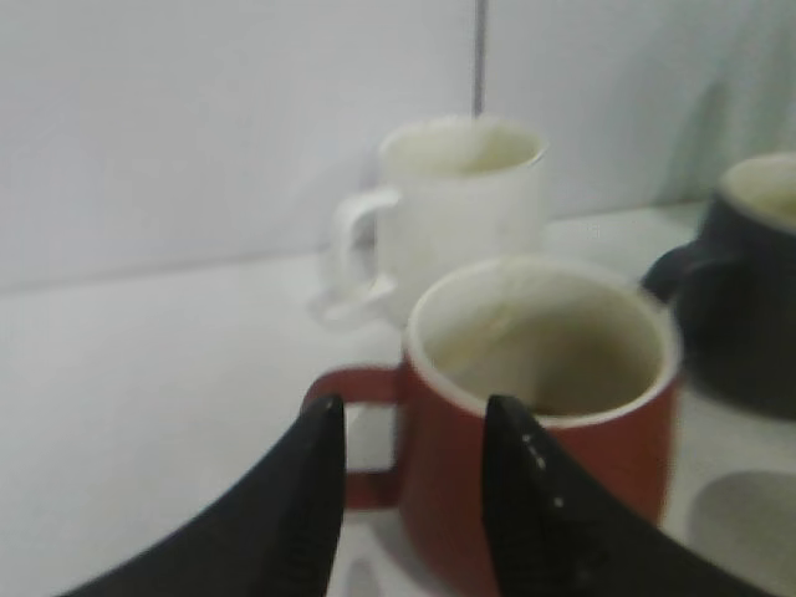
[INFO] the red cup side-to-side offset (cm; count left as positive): -5.4
